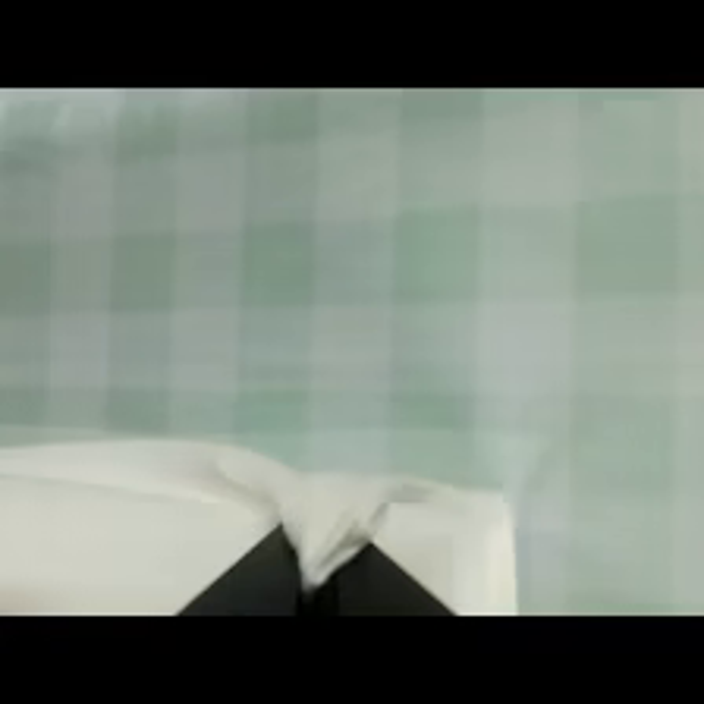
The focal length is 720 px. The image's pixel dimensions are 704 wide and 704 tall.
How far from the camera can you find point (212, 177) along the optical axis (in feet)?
1.27

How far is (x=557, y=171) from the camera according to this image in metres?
0.33

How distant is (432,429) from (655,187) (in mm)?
143

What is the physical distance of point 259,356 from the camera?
377mm

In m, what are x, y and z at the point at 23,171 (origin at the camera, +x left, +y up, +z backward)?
(0.169, 0.132, -0.434)

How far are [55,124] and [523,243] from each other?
280mm

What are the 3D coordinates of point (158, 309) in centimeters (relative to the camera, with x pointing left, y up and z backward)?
(8.2, 4.5, -40.0)

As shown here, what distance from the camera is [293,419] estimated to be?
1.207 ft

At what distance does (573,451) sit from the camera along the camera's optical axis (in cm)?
32.0

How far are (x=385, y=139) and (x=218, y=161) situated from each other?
0.301ft

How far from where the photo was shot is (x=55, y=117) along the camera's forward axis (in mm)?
426

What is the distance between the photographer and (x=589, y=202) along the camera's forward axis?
0.32 m

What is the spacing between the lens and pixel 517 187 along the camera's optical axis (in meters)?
0.33

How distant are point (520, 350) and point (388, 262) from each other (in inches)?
3.03

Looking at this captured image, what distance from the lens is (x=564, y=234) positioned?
0.33 m

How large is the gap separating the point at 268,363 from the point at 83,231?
5.60 inches

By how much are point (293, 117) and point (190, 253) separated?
0.09 metres

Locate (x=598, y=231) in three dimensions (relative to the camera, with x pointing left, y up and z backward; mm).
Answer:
(-130, 71, -320)
